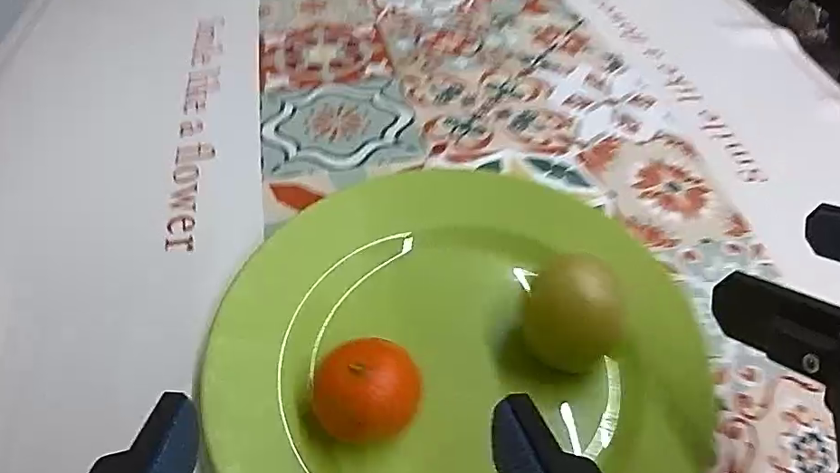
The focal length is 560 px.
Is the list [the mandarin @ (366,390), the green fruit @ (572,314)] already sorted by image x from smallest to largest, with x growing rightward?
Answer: yes
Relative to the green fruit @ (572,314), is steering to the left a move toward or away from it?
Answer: away from
